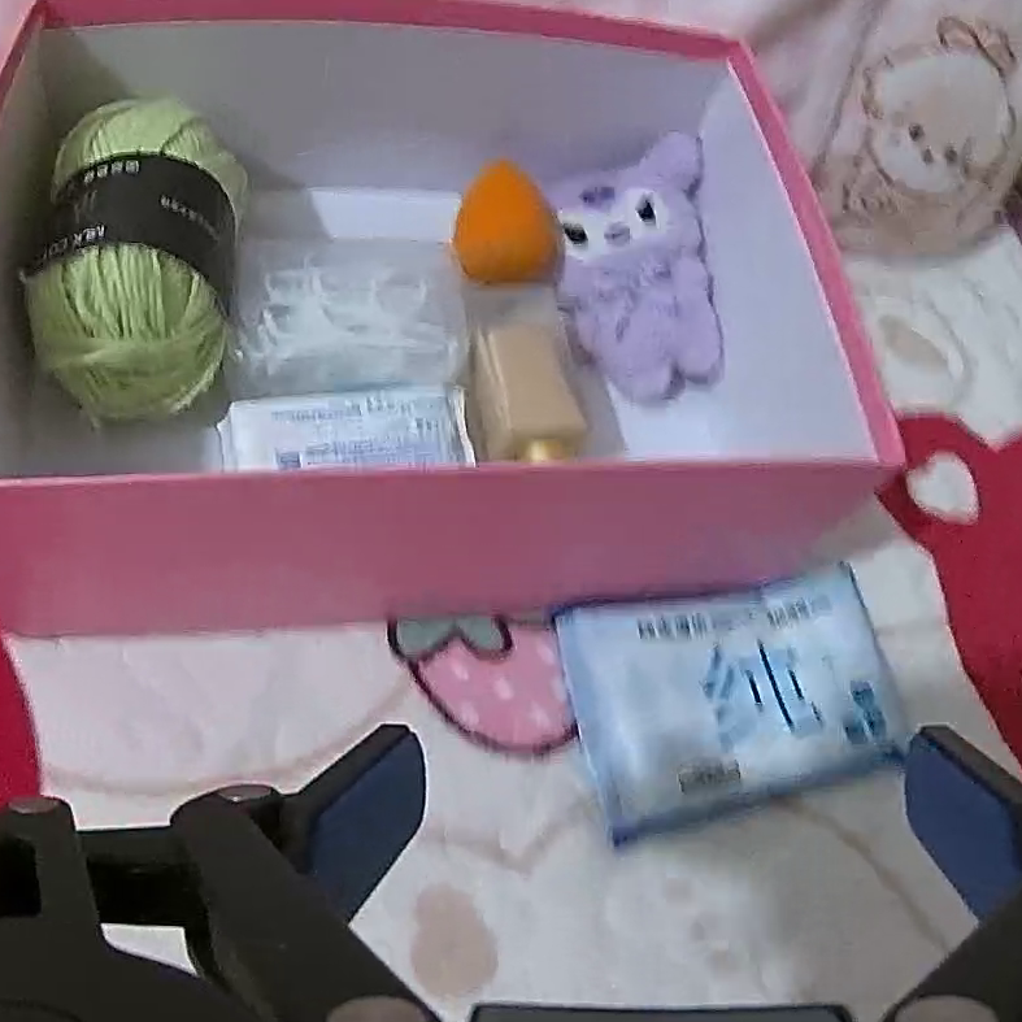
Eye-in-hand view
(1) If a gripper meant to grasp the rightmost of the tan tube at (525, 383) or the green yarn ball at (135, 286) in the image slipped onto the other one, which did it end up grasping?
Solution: The green yarn ball
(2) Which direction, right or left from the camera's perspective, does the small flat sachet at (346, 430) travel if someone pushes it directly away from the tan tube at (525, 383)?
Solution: Left
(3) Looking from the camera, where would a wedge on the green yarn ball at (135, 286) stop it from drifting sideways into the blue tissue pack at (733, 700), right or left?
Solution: Right
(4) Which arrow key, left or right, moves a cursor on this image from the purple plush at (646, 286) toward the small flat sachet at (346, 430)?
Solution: Left
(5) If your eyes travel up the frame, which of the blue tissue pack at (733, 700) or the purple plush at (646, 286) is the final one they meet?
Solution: The purple plush
